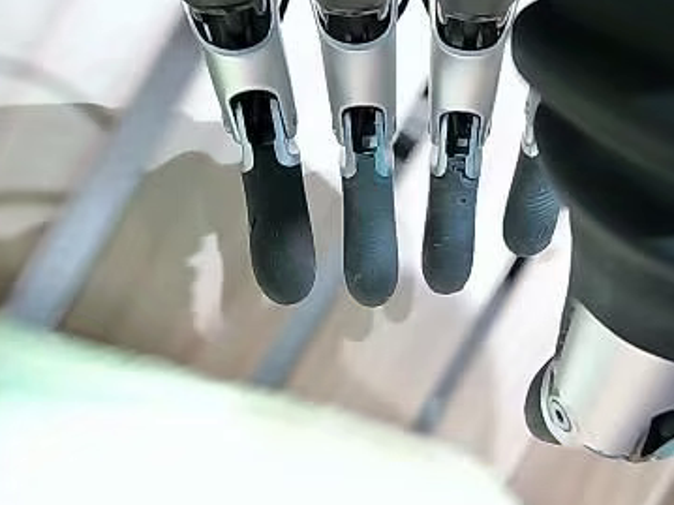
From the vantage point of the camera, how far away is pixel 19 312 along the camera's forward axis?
0.701 ft

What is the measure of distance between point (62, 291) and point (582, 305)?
183mm

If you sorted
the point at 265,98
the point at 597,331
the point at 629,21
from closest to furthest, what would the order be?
the point at 629,21 < the point at 597,331 < the point at 265,98

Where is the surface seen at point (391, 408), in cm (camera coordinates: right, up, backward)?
(2.5, -7.2, -26.7)

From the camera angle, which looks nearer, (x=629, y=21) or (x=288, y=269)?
(x=629, y=21)

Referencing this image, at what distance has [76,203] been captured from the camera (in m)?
0.210

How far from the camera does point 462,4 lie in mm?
118

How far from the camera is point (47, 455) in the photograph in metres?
0.145

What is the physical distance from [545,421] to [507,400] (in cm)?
18.7

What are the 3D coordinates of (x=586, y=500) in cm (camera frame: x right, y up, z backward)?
(11.9, -11.9, -26.3)

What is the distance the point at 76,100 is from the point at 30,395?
0.098 metres

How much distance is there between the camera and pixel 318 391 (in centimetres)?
25.2

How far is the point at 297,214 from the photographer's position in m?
0.140

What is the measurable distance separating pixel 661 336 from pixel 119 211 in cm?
18.2

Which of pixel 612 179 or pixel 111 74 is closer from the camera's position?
pixel 612 179

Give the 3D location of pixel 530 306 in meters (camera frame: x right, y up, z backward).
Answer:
(0.094, -0.026, -0.274)

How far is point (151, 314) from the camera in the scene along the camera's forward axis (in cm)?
22.6

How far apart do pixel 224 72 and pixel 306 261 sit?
0.046 meters

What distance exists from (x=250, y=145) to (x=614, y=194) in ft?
0.274

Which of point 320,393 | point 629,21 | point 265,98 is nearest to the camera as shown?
point 629,21

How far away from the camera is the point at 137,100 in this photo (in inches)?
8.08

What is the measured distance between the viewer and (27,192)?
205mm

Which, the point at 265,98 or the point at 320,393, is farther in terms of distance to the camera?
the point at 320,393
